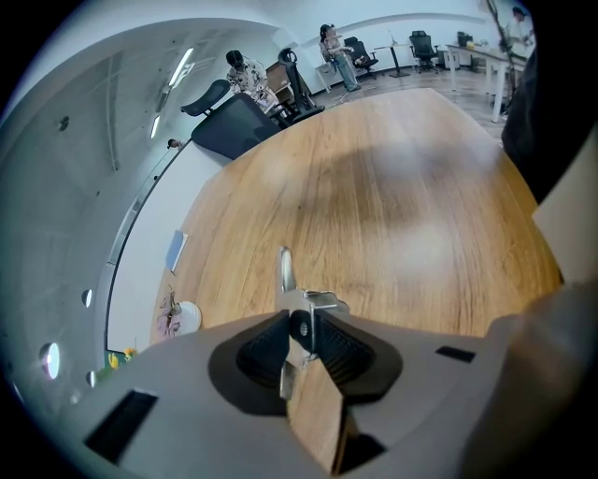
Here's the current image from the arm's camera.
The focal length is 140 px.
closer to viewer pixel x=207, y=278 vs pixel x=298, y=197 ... pixel x=298, y=197
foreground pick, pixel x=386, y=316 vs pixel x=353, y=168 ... pixel x=386, y=316
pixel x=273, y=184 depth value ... 264 mm
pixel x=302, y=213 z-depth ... 192 mm
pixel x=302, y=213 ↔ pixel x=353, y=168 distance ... 98 mm
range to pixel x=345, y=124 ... 237 mm
